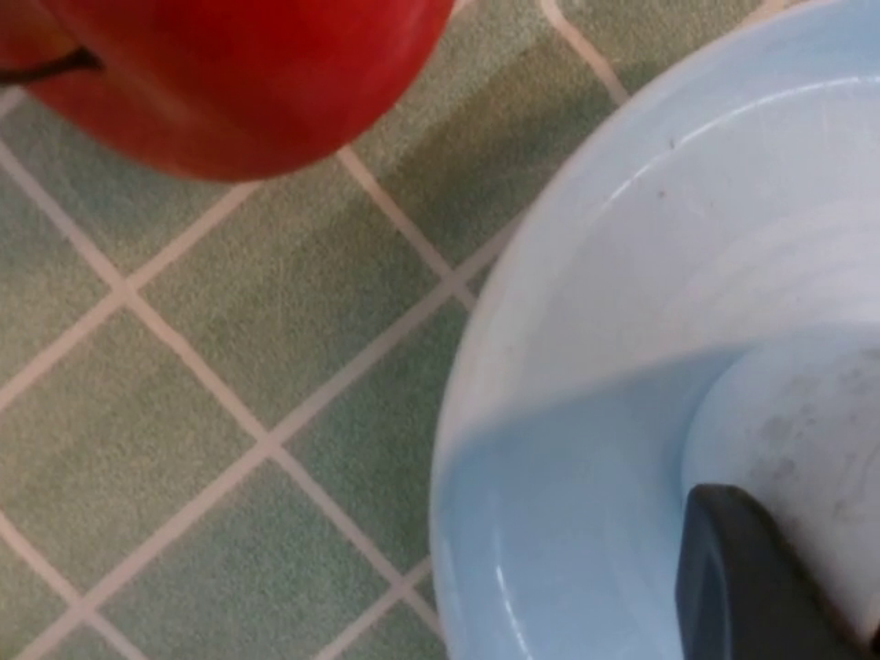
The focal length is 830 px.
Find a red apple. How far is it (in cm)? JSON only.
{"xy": [220, 77], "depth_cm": 10.7}
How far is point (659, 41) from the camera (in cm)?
16.3
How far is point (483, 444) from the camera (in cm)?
15.9
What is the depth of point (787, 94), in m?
0.159
